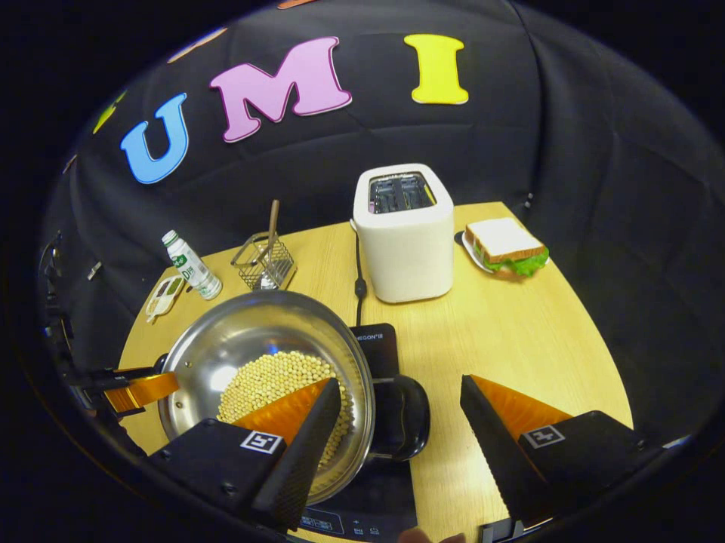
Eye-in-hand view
- depth of the cooktop at (380, 347)
(Unit: cm) Answer in JSON.
- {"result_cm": 26.4}
- Straight-line distance, the pot at (244, 332) to the plate at (472, 253) (cm)? Answer in JSON.
- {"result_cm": 37.7}
- What is the distance between the cooktop at (380, 347) and the white toaster at (404, 234), measured point to point (cm)? Answer in JSON.
- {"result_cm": 14.8}
- I want to know how far the plate at (472, 253) is from the camera. (Unit: cm) Answer in JSON.
- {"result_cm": 38.6}
- Give me the range from the camera to the spot at (302, 252). (Unit: cm) Answer in JSON.
- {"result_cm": 56.2}
- which is deeper the pot at (244, 332) or the spot at (498, 246)
Answer in JSON.
- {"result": "spot at (498, 246)"}
- The white toaster at (404, 234) and the spot at (321, 176): which one is nearer to the camera? Answer in JSON.
- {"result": "white toaster at (404, 234)"}
